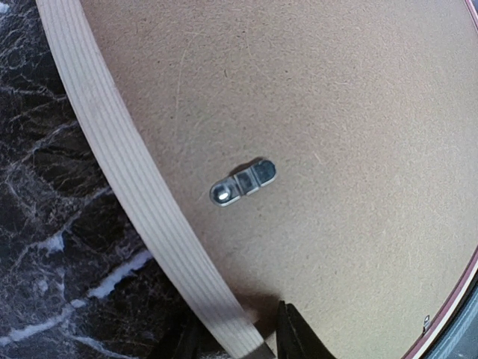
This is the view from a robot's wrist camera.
Question: would 5 cm of forward travel leave the gripper short of the small metal clip seen at (244, 182)
Answer in JSON.
Answer: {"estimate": false}

Question: how much to move the arm left or right and up or down so it lines up with the small metal clip seen at (244, 182)
I need it in centimeters. Answer in JSON. Use signs: + is left and down.
Answer: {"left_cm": -0.2, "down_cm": -4.8}

